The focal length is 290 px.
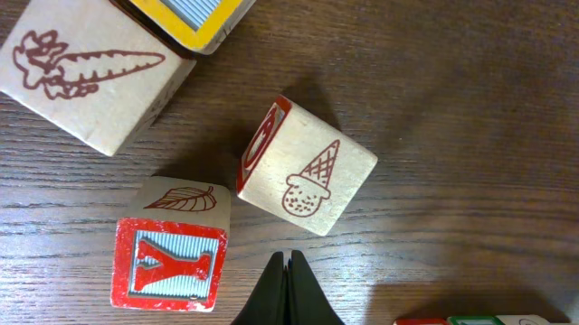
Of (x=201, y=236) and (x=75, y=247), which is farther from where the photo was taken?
(x=75, y=247)

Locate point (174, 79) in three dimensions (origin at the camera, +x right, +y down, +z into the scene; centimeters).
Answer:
(-3.0, -2.1, 7.5)

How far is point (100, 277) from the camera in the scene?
0.375ft

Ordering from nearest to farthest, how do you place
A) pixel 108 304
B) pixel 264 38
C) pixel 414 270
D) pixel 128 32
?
pixel 128 32 < pixel 264 38 < pixel 108 304 < pixel 414 270

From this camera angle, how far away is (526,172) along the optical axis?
0.13 m

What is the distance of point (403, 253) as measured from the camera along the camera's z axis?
137mm

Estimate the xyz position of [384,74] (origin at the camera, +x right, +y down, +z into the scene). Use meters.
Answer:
(0.034, -0.033, 0.108)

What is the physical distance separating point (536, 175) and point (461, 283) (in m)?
0.06

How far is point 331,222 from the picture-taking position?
0.291 ft

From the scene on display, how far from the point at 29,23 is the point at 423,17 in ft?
0.37

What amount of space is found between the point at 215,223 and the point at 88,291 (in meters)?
0.07

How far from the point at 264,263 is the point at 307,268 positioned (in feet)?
0.16

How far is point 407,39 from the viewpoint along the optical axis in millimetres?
105

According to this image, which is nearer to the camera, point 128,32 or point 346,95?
point 128,32

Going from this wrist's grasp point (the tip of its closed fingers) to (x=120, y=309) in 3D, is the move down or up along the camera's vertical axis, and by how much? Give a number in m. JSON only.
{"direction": "down", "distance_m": 0.027}

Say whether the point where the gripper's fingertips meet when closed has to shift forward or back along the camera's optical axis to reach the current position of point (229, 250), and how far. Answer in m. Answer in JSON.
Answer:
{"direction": "forward", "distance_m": 0.025}

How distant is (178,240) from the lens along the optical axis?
82 millimetres

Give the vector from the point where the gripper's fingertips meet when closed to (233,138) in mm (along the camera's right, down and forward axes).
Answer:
(-20, -43, 11)

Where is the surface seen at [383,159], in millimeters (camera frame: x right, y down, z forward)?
(37, -2, 119)

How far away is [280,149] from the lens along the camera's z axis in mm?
79

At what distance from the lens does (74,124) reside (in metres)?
0.07

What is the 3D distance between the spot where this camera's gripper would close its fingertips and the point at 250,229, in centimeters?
2.9

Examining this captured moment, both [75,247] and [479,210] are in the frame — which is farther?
[479,210]

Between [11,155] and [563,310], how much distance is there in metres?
0.28

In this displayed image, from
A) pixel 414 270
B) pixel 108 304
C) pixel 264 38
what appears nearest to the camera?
pixel 264 38

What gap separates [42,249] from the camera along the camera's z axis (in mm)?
107
